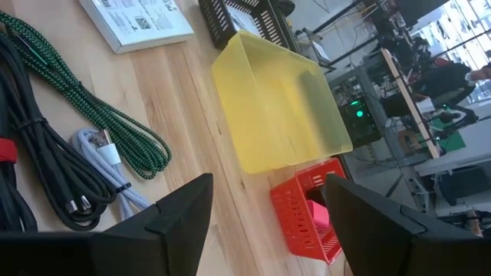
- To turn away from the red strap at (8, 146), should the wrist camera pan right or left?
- Right
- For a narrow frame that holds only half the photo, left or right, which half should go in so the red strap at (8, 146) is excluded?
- Right
